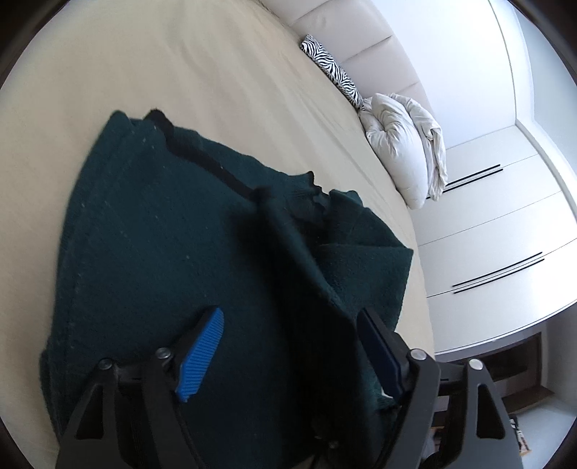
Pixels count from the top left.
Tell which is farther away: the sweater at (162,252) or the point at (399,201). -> the point at (399,201)
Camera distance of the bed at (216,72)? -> About 19.6 cm from the camera.
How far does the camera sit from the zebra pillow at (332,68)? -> Its depth is about 93.6 cm.
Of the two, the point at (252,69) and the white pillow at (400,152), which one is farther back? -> The white pillow at (400,152) is the more distant one.
